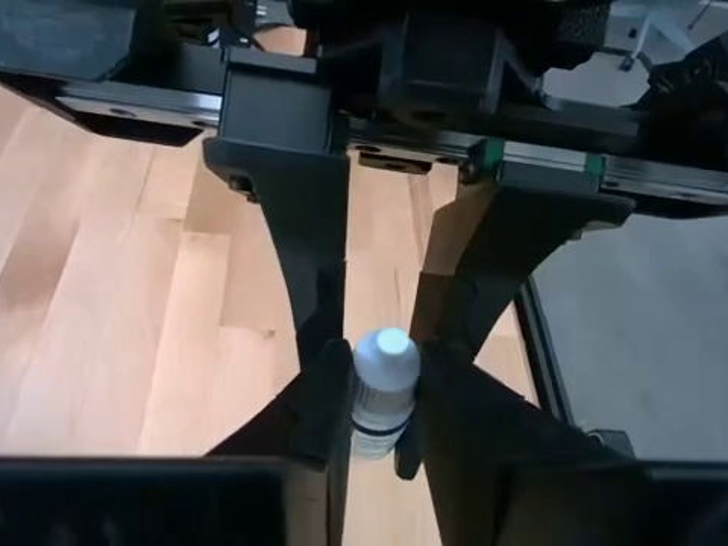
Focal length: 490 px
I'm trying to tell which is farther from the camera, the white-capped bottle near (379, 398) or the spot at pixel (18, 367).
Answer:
The spot at pixel (18, 367)
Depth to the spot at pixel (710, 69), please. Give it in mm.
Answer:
About 595 mm
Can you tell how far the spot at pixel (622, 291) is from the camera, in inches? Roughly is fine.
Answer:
About 69 in
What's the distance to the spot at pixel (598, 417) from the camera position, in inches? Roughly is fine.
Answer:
About 56 in
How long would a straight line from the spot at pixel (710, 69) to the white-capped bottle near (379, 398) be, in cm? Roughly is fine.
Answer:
About 70 cm
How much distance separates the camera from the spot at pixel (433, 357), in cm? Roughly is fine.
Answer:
About 10 cm
